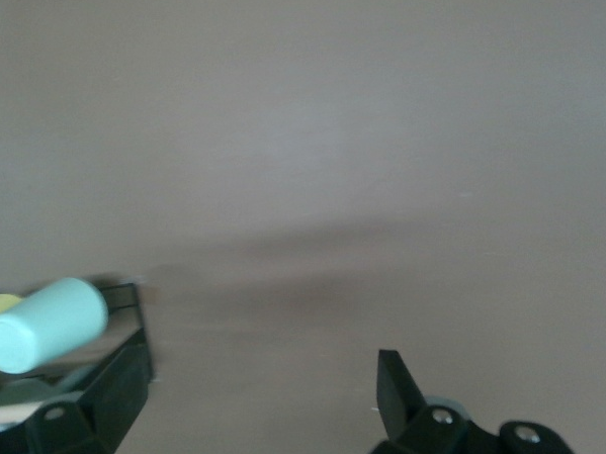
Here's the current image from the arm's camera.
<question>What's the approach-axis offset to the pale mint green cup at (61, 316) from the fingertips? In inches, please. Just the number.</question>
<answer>8.3</answer>
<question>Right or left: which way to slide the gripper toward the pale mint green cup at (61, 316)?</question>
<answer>left</answer>
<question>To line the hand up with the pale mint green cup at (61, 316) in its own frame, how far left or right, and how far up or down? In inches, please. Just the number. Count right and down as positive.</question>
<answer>-8.4, 2.5</answer>
